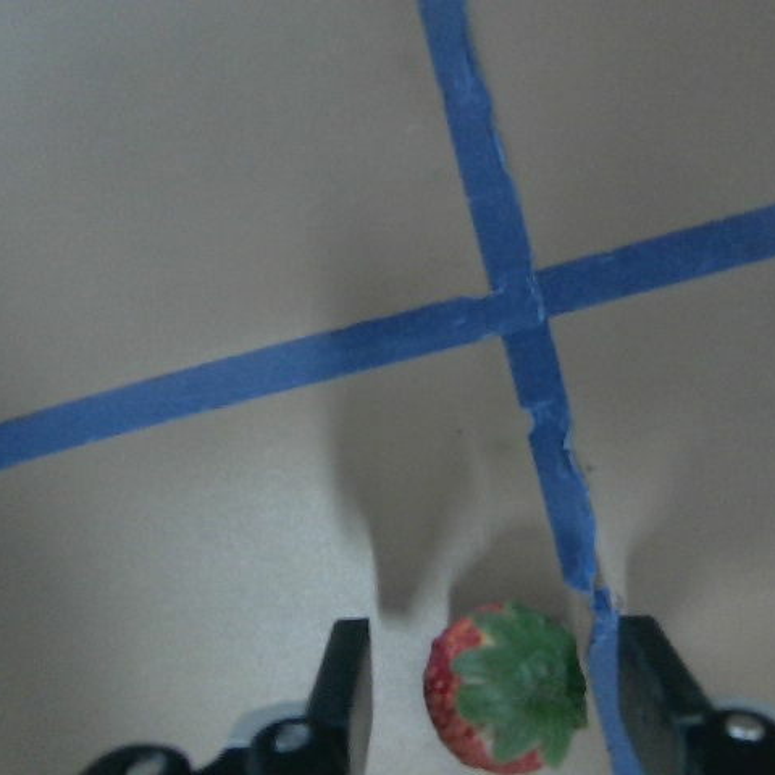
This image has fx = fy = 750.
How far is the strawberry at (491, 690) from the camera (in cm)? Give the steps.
True size ≈ 3.2 cm
Endpoints: (425, 699), (583, 679)
Apparent size = sqrt((583 - 425)^2 + (699 - 679)^2) = 159 px
Depth = focal length * true size / apparent size = 750 * 3.2 / 159 = 15.1 cm
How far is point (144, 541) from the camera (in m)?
0.166
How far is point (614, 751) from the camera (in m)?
0.164
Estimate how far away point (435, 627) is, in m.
0.163
